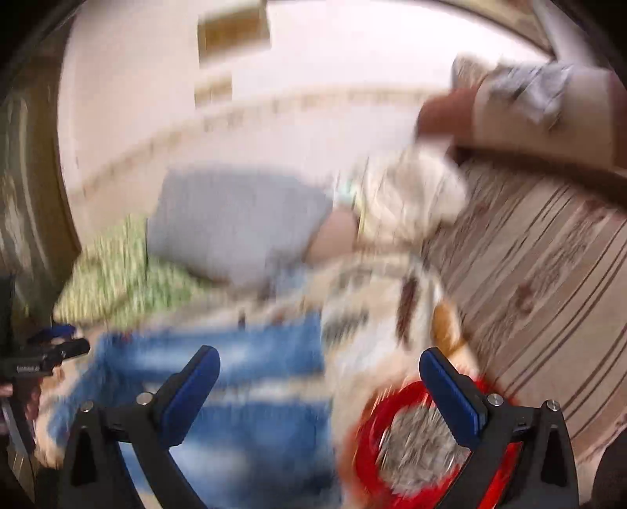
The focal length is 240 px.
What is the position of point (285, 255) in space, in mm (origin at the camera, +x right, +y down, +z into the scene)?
(-83, -53, 621)

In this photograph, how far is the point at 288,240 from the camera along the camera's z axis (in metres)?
0.623

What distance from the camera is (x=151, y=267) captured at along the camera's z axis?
2.166 ft

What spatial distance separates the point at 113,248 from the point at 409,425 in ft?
3.232

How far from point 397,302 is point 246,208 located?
0.455 m

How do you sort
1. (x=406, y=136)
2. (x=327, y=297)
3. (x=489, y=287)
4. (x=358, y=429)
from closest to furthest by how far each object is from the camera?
(x=358, y=429), (x=489, y=287), (x=327, y=297), (x=406, y=136)

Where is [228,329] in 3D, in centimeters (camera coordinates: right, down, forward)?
(-18.9, 11.4, 48.3)

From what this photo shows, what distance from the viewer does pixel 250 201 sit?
0.626m

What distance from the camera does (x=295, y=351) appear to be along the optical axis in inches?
15.40

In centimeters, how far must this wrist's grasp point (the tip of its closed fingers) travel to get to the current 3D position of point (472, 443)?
9.4

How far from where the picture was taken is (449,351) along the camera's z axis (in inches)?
11.94

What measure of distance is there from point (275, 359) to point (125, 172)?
1163mm

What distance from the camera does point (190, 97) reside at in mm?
716

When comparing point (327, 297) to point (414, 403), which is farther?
point (327, 297)

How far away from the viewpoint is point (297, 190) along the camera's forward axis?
649 mm

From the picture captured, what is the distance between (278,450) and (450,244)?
0.541m

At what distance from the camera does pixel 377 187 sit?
26.79 inches

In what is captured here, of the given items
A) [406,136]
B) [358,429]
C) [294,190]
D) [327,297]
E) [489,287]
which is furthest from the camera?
[406,136]

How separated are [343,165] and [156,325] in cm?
87.2

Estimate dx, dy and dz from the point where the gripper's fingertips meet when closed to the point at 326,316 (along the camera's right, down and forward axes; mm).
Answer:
(18, 45, 360)

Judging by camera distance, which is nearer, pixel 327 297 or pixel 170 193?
pixel 327 297

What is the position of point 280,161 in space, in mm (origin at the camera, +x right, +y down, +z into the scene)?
(-147, -462, 883)

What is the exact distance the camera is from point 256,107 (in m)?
0.775

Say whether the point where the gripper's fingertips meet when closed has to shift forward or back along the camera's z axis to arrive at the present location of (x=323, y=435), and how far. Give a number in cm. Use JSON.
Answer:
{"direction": "forward", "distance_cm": 12.5}

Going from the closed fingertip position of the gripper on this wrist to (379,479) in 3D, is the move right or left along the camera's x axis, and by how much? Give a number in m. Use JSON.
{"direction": "right", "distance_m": 0.066}

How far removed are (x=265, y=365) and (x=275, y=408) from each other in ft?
0.326

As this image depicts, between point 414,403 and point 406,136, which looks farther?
point 406,136
